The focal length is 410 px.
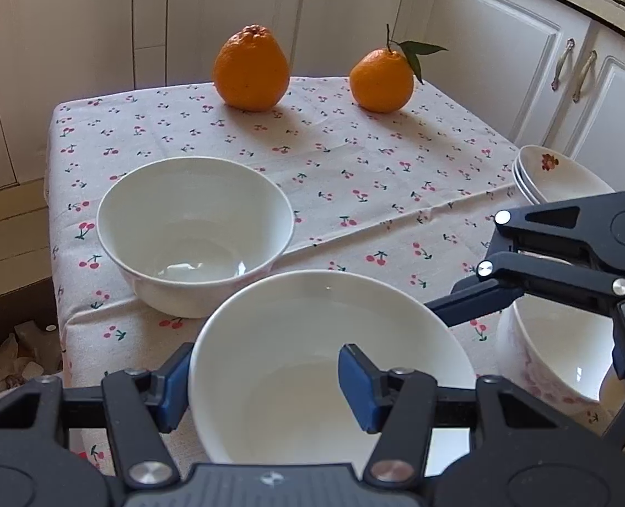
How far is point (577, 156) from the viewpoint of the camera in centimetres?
84.4

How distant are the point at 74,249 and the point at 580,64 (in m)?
1.040

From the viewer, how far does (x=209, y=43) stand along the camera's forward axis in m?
0.963

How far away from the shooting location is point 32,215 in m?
0.979

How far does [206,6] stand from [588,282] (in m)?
1.049

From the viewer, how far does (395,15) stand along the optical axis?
3.872 feet

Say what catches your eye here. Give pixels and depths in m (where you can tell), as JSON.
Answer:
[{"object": "plain white bowl", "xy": [331, 364]}, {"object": "desk", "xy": [331, 172], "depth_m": 0.369}]

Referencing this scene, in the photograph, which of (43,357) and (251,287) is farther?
(43,357)

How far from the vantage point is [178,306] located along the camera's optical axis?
203 millimetres

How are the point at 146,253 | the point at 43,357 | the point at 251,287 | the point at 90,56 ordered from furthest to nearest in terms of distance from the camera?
1. the point at 90,56
2. the point at 43,357
3. the point at 146,253
4. the point at 251,287

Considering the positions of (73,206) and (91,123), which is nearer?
(73,206)

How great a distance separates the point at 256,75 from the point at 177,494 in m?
0.401

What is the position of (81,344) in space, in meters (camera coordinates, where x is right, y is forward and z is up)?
(-0.127, 0.199, -0.051)

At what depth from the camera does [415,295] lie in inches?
11.10

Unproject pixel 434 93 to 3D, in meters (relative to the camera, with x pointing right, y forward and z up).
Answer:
(0.198, 0.600, 0.252)

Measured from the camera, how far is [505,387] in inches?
3.64

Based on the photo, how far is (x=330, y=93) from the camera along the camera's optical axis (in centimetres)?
50.5

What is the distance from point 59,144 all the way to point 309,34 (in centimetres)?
96.9
